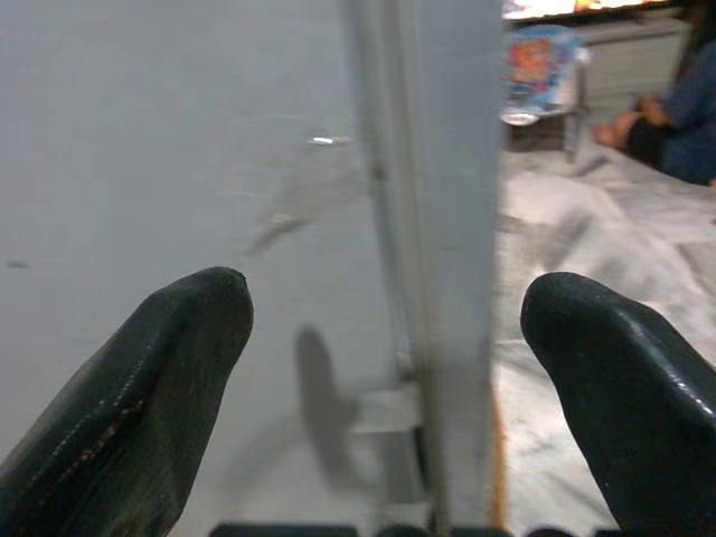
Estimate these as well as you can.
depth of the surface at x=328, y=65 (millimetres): 140
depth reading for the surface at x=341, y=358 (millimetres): 221
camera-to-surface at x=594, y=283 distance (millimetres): 90
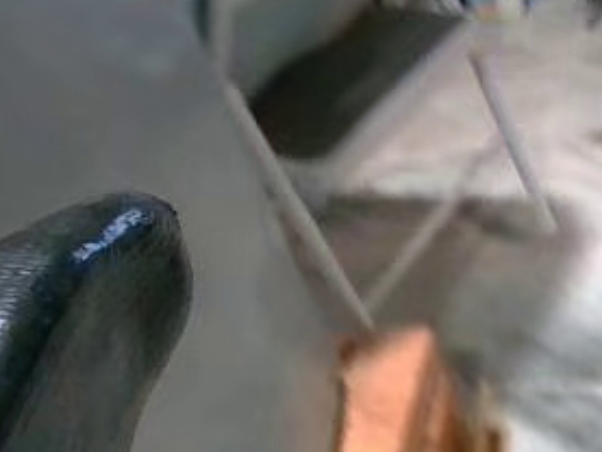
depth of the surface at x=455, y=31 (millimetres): 1082
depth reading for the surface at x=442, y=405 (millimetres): 962
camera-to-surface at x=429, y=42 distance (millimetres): 1067
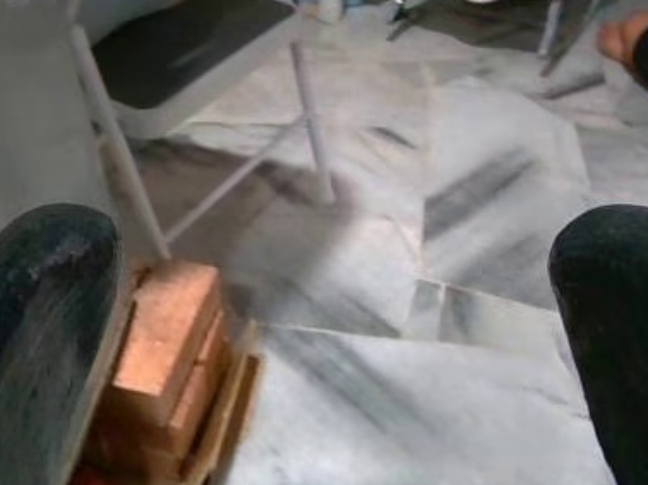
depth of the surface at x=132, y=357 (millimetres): 790
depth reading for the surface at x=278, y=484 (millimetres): 896
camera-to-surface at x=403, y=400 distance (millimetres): 991
